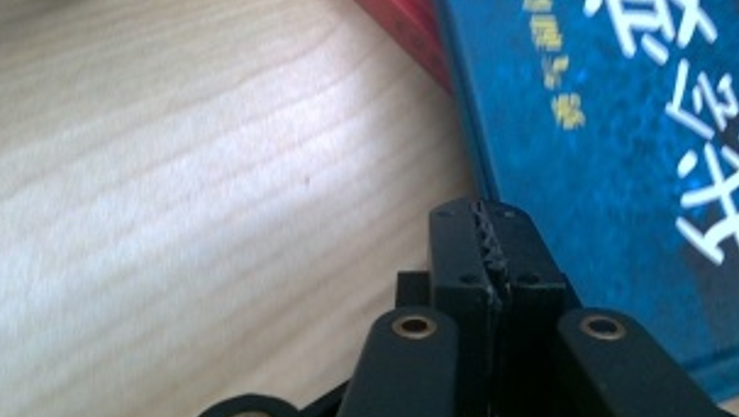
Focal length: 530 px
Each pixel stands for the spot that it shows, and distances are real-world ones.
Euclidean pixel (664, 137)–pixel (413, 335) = 9.7 centimeters.
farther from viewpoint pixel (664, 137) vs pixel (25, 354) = Pixel (664, 137).
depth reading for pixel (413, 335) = 7.1 centimeters.
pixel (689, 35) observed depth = 14.0 centimeters.
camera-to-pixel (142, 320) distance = 10.5 centimeters.
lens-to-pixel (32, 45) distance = 11.5 centimeters.
